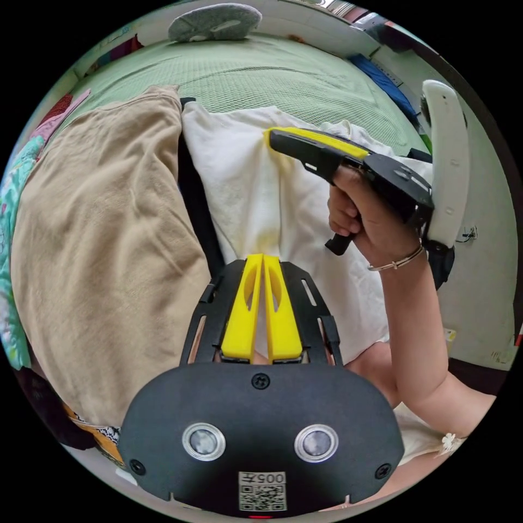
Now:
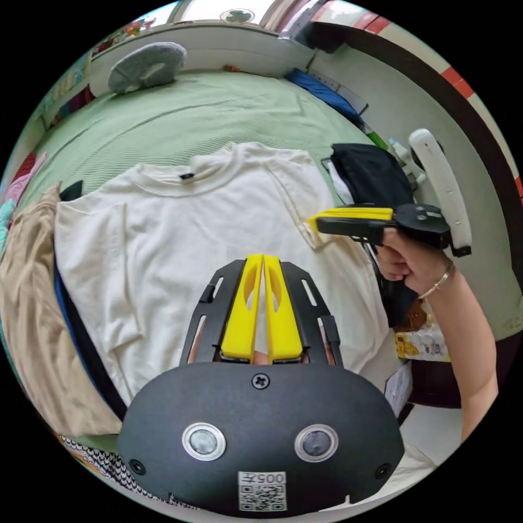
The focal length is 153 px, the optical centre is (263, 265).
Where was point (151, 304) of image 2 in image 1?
[299, 238]
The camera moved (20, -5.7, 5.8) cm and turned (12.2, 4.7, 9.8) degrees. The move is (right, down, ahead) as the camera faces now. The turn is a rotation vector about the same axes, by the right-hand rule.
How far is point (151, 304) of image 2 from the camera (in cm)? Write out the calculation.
Same point in image 1: (299, 238)
Lens distortion: too large to triangulate
Estimated depth ≈ 18.6 cm
